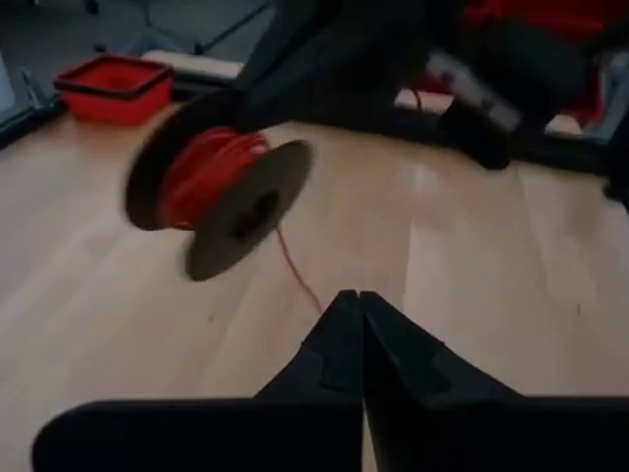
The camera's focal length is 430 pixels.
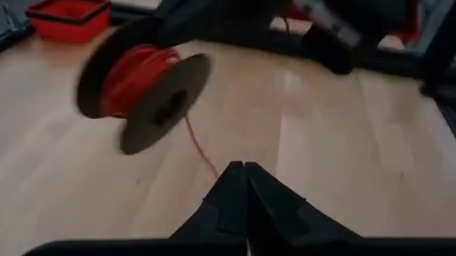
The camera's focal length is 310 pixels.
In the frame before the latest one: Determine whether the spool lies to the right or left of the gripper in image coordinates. left
